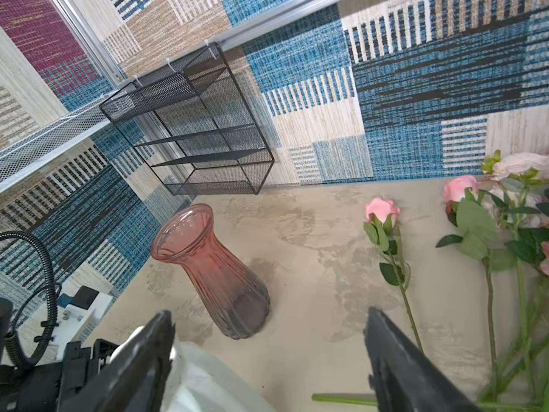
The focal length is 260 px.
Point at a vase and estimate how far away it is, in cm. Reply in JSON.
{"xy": [232, 291], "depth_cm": 40.3}
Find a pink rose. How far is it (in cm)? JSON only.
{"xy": [456, 187], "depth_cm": 44.0}
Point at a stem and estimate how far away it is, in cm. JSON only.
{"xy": [486, 261], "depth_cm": 36.2}
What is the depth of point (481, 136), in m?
0.481
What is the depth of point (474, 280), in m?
0.366
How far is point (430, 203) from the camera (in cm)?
49.3
